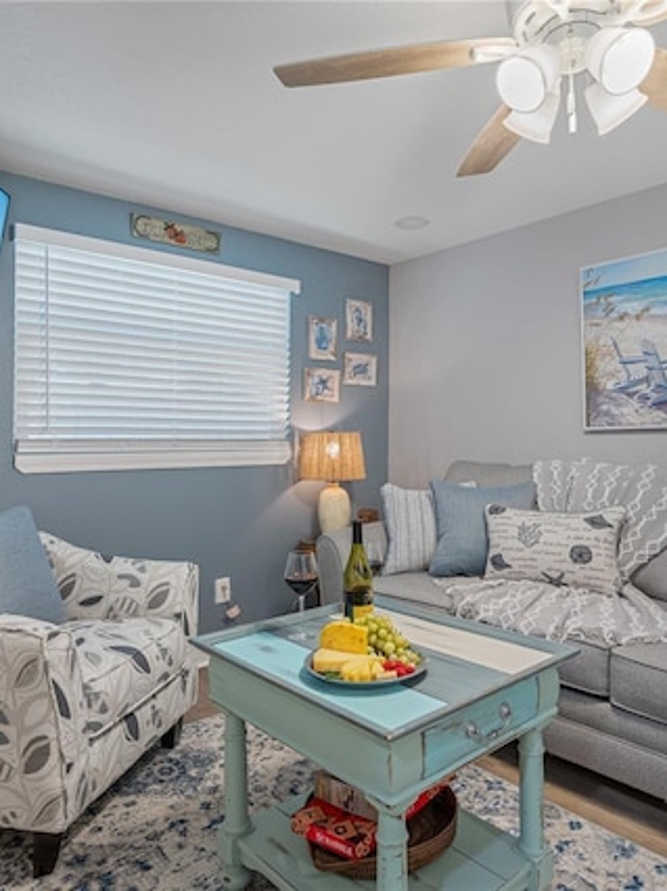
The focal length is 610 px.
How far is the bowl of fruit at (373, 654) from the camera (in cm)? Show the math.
Edges: (305, 671), (419, 652)
True span ≈ 27.0 cm
Span in pixels = √((419 - 305)² + (671 - 652)²) = 116 px
Depth = focal length × true span / span in pixels = 610 × 27.0 / 116 = 142.0 cm
